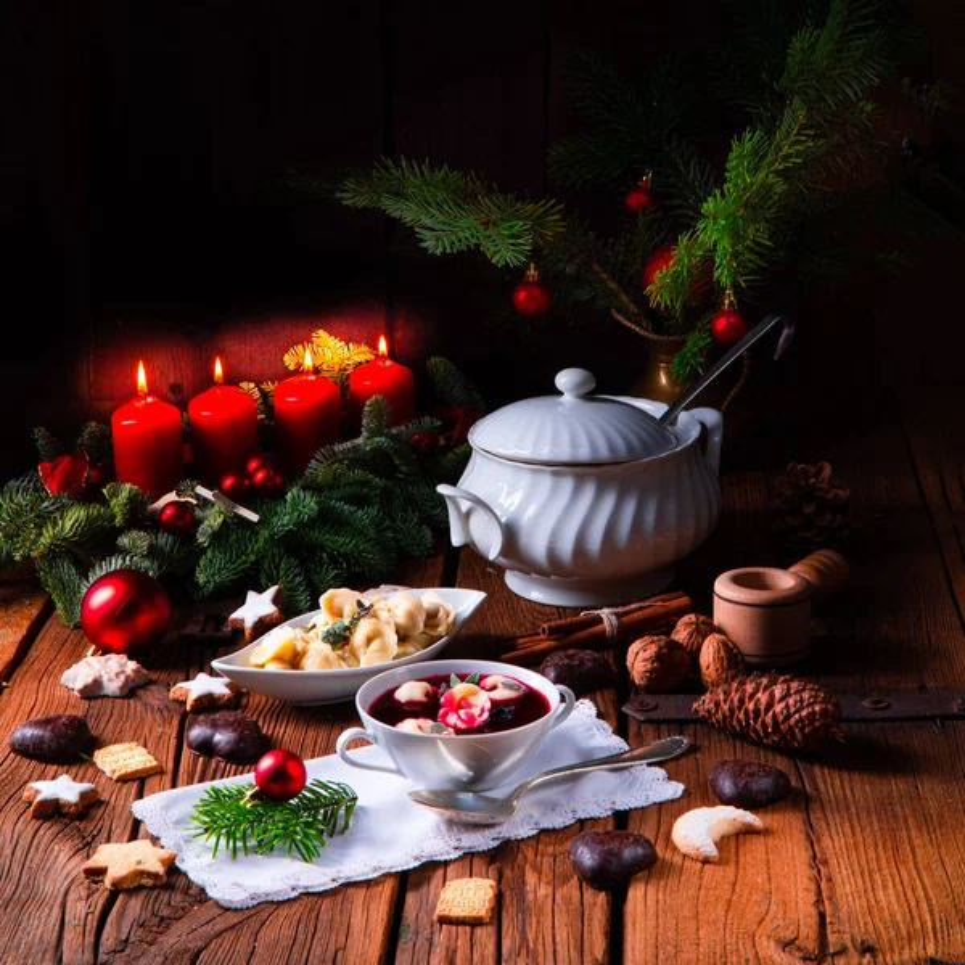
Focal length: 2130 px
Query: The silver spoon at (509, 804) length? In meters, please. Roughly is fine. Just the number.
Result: 0.2
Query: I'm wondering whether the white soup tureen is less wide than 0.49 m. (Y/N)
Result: Y.
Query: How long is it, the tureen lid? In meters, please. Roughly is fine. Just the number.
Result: 0.2
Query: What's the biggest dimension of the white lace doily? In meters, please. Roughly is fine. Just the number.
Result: 0.4
